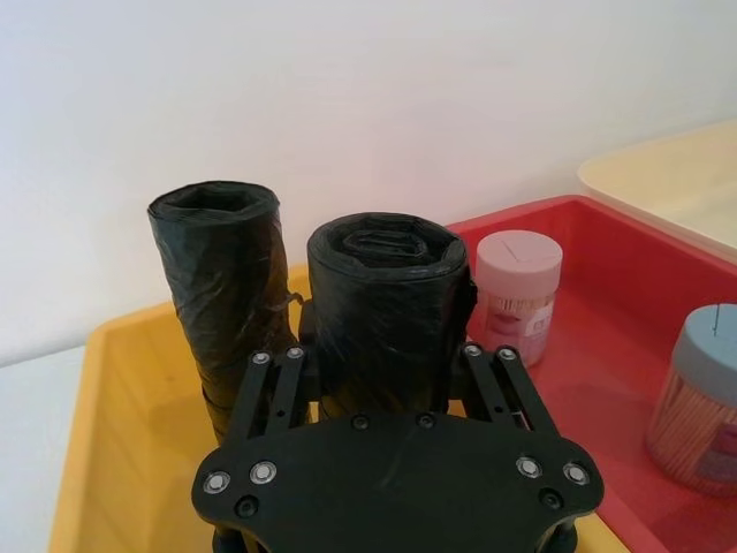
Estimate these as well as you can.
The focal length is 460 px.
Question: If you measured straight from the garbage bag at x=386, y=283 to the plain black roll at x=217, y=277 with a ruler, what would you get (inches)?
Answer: approx. 2.8 inches

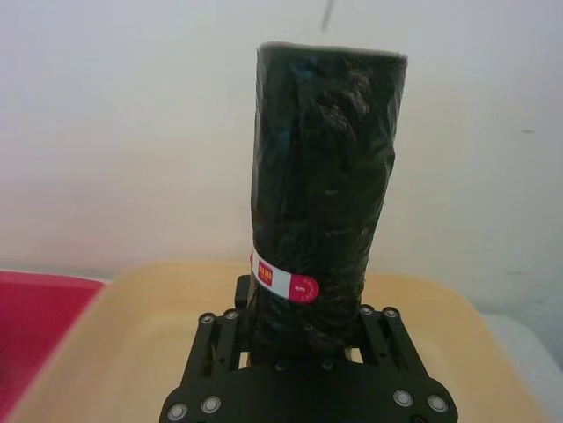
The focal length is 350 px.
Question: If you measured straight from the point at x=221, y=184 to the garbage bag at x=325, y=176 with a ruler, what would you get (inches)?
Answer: approx. 11.7 inches

